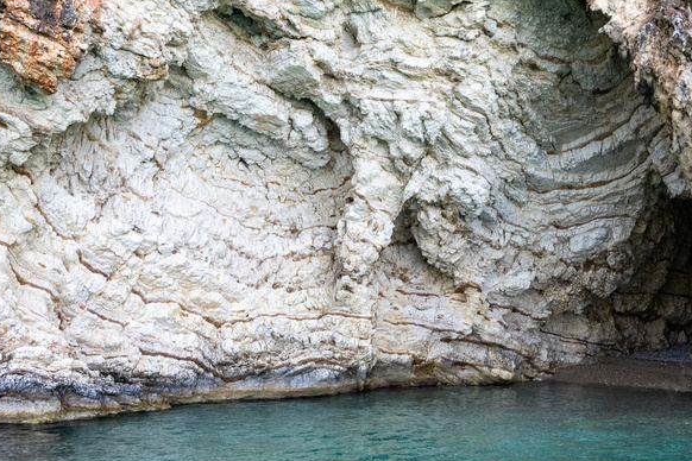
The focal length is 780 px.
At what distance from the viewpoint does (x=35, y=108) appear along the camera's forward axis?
12.6m

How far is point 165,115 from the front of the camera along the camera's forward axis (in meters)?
14.3

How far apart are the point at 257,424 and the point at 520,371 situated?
6.74 m

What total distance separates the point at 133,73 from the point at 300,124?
10.6ft

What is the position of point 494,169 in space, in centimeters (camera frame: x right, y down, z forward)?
(299, -124, 1546)

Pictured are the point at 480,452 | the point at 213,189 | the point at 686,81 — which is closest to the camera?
the point at 480,452

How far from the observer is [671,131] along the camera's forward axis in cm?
1295

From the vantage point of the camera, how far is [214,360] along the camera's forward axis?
1385 centimetres

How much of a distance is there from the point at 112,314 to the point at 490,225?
7.42 m

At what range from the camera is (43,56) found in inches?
472

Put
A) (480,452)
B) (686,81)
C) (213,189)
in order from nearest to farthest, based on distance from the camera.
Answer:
1. (480,452)
2. (686,81)
3. (213,189)

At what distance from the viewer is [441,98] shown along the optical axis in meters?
14.7

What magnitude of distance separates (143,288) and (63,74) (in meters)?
3.85

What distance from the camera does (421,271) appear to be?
16.2m

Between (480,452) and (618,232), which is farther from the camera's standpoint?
(618,232)

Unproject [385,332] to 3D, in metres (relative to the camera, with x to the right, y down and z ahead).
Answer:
(0.81, 2.01, 15.70)

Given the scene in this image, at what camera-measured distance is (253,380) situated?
46.4 feet

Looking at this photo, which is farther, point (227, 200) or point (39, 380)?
point (227, 200)

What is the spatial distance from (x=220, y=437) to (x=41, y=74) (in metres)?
6.10

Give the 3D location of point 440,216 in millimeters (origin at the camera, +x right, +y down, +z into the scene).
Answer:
(1881, -279, 15311)

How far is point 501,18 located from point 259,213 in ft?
19.6

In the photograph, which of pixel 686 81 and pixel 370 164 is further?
pixel 370 164

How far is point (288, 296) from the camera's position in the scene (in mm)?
14795
